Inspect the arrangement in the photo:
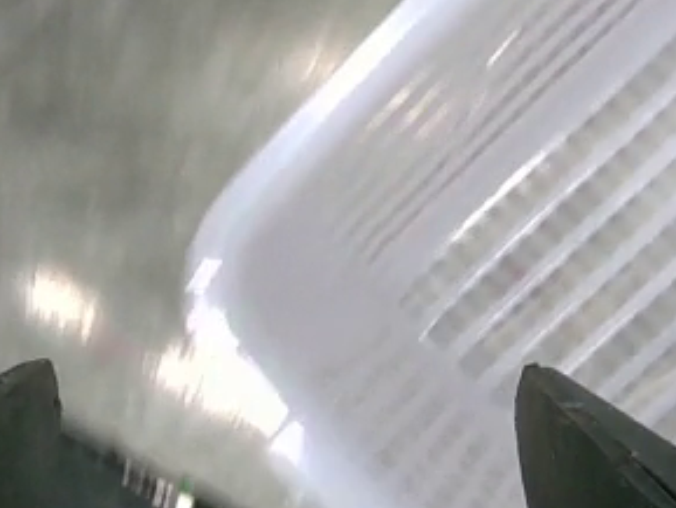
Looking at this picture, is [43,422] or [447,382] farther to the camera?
[447,382]

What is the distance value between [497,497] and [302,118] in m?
0.17

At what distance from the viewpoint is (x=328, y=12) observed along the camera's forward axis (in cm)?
36.4

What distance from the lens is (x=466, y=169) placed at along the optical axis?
35.2cm

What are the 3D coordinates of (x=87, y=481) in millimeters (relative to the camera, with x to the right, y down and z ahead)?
(-101, 92, 368)

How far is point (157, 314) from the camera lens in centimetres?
36.9

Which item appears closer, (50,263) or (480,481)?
(480,481)

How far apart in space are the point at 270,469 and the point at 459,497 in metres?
0.07

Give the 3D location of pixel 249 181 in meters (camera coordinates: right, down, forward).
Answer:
(-0.025, -0.020, 0.257)

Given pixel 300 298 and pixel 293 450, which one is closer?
pixel 293 450

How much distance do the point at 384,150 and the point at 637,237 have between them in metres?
0.10

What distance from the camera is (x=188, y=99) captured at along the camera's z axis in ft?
1.22

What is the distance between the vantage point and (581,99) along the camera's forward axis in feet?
1.14

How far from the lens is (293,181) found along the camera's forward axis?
0.843ft

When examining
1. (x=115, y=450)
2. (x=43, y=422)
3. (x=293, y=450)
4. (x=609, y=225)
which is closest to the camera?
(x=43, y=422)

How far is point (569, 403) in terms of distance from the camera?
12.6cm

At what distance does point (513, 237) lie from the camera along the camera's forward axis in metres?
0.35

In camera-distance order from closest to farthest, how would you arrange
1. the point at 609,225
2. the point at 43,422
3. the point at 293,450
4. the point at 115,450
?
the point at 43,422 < the point at 293,450 < the point at 609,225 < the point at 115,450

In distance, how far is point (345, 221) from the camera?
14.10 inches

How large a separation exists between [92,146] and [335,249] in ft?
0.36

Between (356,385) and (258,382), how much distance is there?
0.10m

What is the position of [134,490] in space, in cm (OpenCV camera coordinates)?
(-8.2, 9.5, 36.5)

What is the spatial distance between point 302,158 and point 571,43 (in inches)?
5.64
